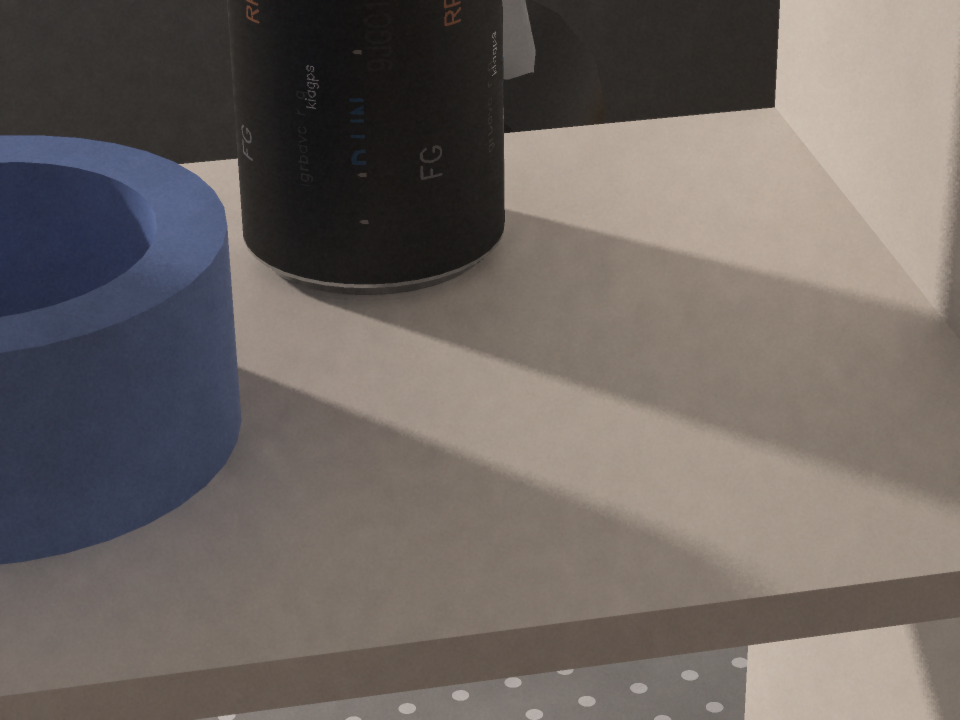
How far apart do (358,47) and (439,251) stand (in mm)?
57

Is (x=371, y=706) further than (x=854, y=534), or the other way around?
(x=371, y=706)

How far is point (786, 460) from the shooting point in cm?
51.3

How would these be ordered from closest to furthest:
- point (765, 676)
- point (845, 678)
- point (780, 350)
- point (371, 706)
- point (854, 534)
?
point (854, 534) → point (780, 350) → point (845, 678) → point (765, 676) → point (371, 706)

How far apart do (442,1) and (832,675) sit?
24.6 cm

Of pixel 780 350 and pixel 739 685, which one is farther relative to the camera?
pixel 739 685

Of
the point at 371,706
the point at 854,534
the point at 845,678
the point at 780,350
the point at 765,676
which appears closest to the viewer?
the point at 854,534

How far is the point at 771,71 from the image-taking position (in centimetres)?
131.6

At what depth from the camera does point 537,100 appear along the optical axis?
3.024ft

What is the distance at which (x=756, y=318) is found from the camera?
56.9cm

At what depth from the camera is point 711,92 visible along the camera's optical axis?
4.292ft

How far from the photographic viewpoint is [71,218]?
54.1 cm

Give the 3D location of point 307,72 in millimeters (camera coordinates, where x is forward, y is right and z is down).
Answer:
(552, -40, -66)

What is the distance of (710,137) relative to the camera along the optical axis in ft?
2.172

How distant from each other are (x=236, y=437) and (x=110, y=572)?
5.4cm

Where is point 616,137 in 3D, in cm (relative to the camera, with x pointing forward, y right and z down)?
(66.3, 3.8, -6.2)

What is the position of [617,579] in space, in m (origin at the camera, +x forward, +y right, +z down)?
(0.475, 0.027, 0.043)

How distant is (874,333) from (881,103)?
0.066 meters

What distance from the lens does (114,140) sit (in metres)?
1.192

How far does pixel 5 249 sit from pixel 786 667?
29.7 cm

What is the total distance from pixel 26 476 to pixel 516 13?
0.483 m

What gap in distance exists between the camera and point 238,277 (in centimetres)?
59.2

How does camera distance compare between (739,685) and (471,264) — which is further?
(739,685)
